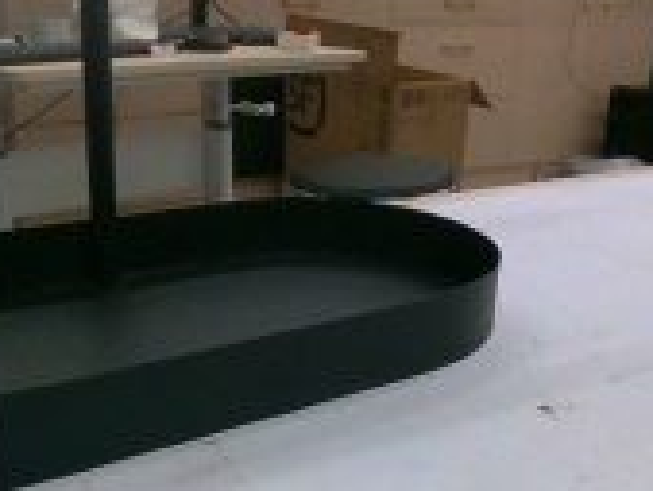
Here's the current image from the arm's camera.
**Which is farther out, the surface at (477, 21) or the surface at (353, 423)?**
surface at (477, 21)

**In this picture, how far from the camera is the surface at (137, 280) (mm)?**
393

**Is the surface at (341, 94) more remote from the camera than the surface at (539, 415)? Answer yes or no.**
yes

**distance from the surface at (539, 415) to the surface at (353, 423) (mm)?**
63

